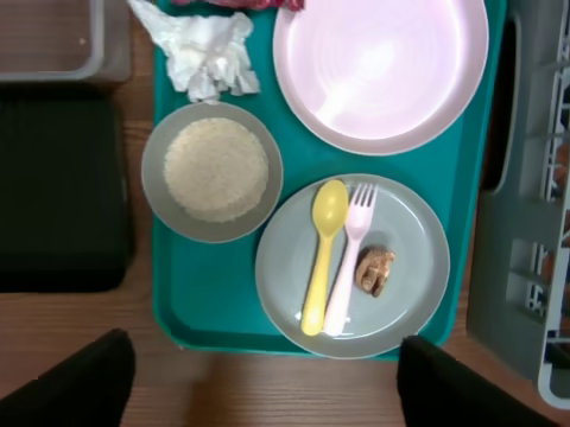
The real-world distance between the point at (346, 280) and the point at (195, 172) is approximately 179 millimetres.
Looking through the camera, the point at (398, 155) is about 374 millimetres away.
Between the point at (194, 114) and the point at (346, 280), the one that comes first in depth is the point at (194, 114).
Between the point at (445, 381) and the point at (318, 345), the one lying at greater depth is the point at (318, 345).
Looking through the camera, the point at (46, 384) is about 63 millimetres away.
